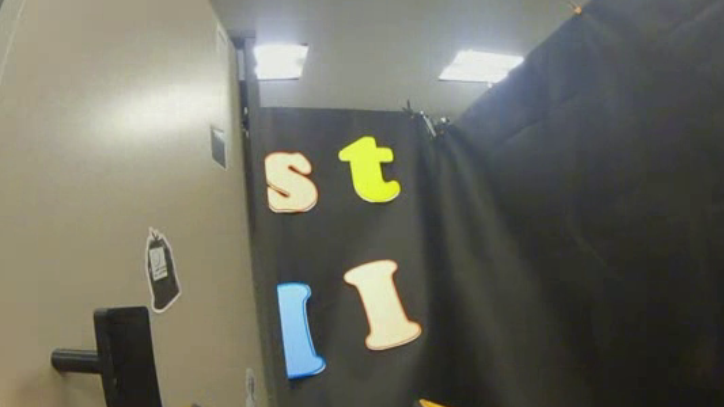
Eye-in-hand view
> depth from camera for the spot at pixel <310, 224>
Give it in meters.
1.24 meters.
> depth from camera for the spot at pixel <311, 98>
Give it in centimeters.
331 centimeters.
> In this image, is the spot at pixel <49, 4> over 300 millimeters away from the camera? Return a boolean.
False
